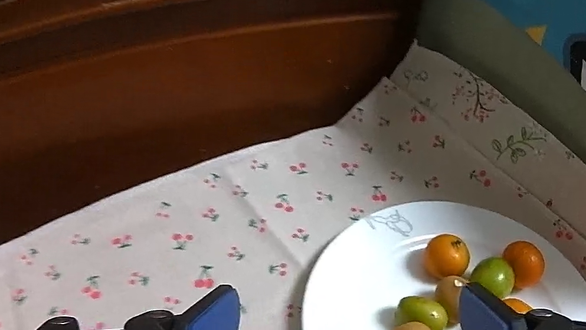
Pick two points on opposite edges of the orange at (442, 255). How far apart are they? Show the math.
True size ≈ 3.1 cm
Edge pixels: (423, 259), (469, 252)
Size in the image = √((469 − 423)² + (259 − 252)²) = 47 px
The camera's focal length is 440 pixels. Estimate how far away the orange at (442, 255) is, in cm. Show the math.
Depth = focal length × true size / size in the image = 440 × 3.1 / 47 = 29.0 cm
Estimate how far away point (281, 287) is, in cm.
27.8
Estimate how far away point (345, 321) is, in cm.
25.6
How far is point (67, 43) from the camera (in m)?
0.250
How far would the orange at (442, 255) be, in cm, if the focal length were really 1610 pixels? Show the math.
Depth = focal length × true size / size in the image = 1610 × 3.1 / 47 = 106.2 cm
